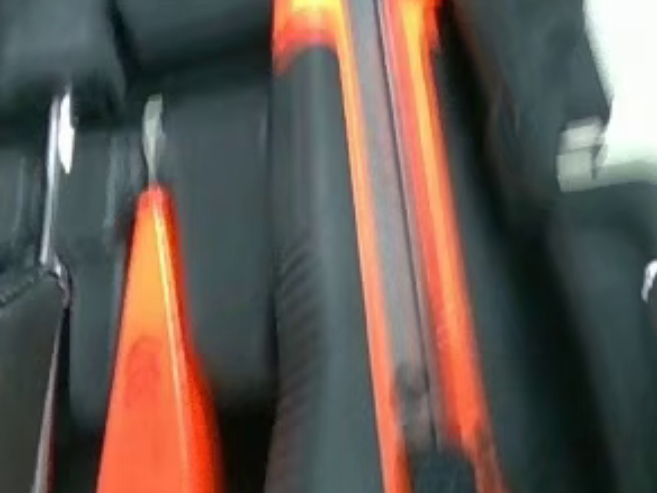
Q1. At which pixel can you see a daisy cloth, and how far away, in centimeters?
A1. I don't see any daisy cloth in this image.

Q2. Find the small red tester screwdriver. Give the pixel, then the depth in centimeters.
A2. [149, 471], 12.5 centimeters

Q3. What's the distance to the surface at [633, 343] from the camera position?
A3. I'd say 11.6 centimeters.

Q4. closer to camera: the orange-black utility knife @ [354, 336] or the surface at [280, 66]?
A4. Pretty sure it's the orange-black utility knife @ [354, 336].

